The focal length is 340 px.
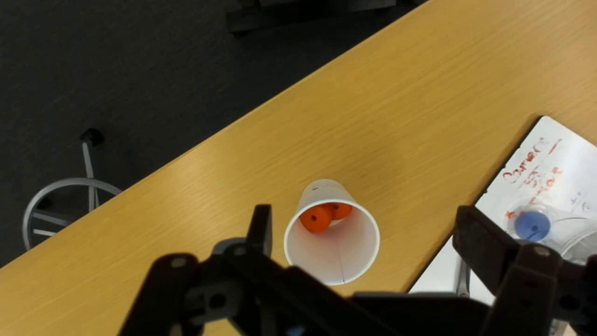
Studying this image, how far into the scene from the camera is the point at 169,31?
132.2cm

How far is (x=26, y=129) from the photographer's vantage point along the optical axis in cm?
143.9

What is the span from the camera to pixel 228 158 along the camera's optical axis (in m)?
0.414

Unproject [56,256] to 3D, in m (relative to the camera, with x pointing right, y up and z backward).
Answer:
(-0.325, -0.116, -0.457)

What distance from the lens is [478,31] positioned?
0.370 meters

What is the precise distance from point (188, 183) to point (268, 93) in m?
0.994

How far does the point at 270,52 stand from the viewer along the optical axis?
1326mm

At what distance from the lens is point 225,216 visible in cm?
43.3

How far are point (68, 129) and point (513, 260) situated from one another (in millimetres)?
1693

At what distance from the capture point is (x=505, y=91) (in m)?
0.385

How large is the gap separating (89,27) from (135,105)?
0.328 m

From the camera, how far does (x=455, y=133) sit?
0.399 metres

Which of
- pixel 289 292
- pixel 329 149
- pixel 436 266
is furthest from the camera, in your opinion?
pixel 436 266

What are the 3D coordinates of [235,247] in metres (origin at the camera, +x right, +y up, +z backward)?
(-0.022, -0.026, -0.115)

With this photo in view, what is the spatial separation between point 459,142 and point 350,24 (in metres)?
1.018

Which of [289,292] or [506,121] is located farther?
[506,121]

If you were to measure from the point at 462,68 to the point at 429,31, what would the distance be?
0.182 feet

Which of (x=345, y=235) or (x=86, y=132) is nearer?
(x=345, y=235)

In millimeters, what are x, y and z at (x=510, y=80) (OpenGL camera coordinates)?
(235, 100, -382)

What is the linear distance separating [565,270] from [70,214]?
1765 millimetres

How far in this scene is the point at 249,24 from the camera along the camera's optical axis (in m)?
1.229

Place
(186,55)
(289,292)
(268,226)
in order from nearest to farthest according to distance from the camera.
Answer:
1. (289,292)
2. (268,226)
3. (186,55)

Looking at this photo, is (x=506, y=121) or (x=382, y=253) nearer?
(x=506, y=121)
